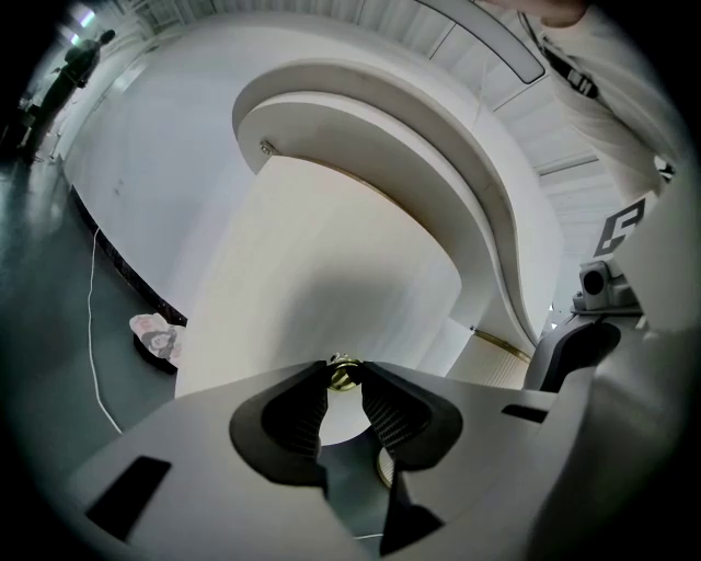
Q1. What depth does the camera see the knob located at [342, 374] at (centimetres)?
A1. 10.3 cm.

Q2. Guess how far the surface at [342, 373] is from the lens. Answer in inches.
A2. 4.1 in.

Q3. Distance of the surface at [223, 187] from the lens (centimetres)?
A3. 56.6 cm.

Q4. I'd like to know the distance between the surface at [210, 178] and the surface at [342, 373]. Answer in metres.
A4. 0.926 m.

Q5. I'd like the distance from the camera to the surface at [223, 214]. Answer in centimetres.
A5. 58.0 cm.

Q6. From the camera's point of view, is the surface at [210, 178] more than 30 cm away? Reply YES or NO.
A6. YES.

